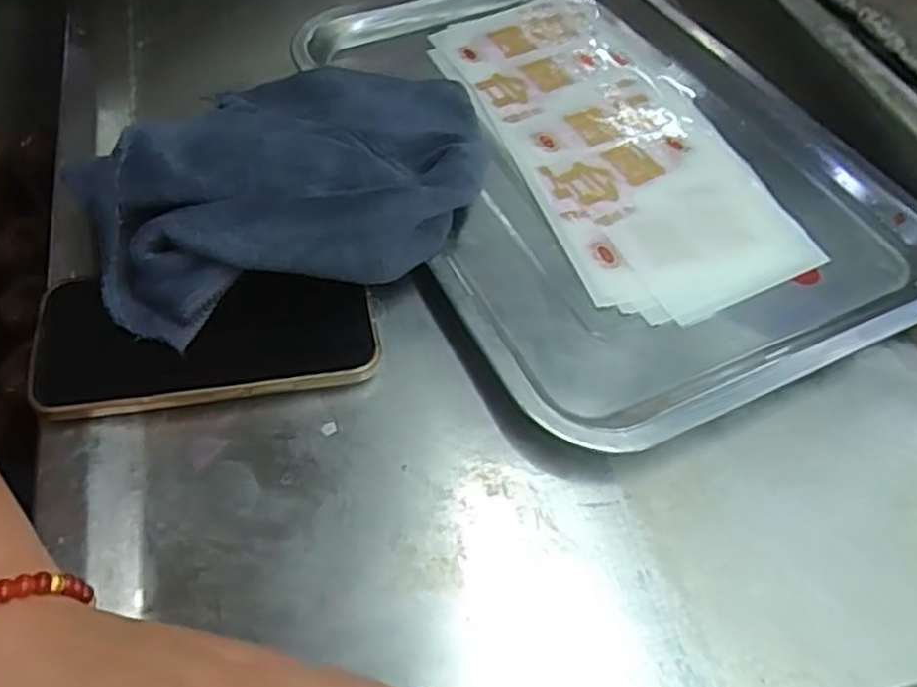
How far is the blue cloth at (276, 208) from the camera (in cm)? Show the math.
Edges: (99, 259), (483, 133)
Physical span ≈ 21.4 cm
Span in the image = sqrt((483 - 99)^2 + (259 - 133)^2) = 404 px
Focal length ≈ 740 px
Distance from the camera = focal length * physical span / span in the image = 740 * 21.4 / 404 = 39.2 cm
